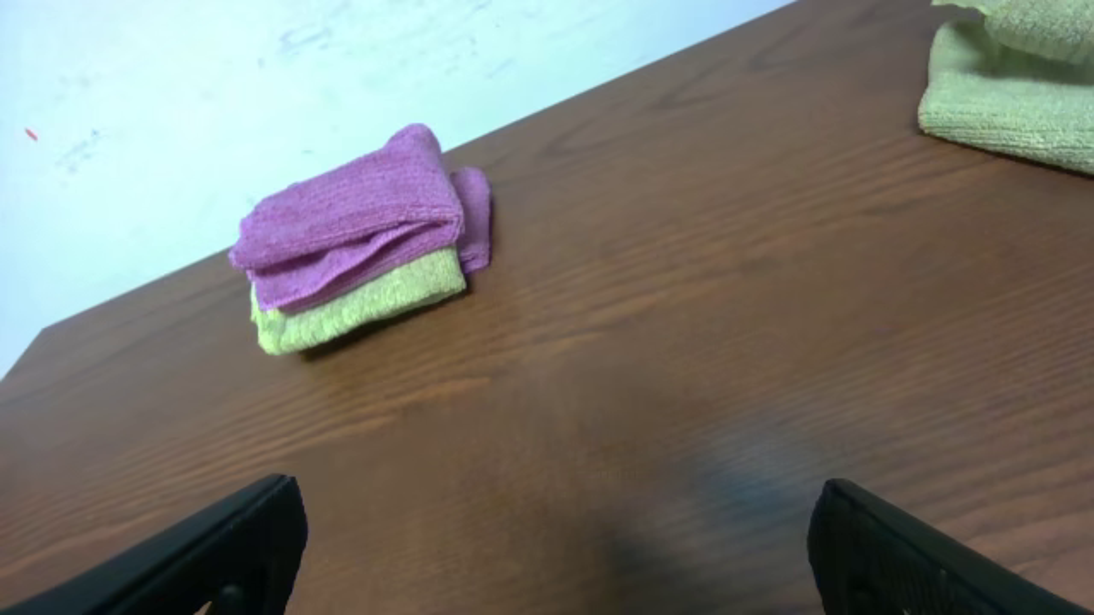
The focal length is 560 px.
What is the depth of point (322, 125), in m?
0.57
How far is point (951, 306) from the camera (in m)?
0.26
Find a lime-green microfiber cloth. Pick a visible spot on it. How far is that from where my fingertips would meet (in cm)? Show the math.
Where the fingertips would meet: pixel (546, 504), depth ≈ 9.5 cm
Lime-green microfiber cloth: pixel (419, 282), depth ≈ 37.7 cm
Forward = object depth - fingertip depth = 37.7 - 9.5 = 28.2 cm
Right of the fingertips ≈ -8.9 cm
Down from the fingertips ≈ -5.1 cm
Straight-line distance = √(forward² + right² + down²) = √(28.2² + (-8.9)² + (-5.1)²) = 30.0 cm
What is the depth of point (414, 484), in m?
0.29
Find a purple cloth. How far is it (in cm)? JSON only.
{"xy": [363, 219], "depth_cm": 35.6}
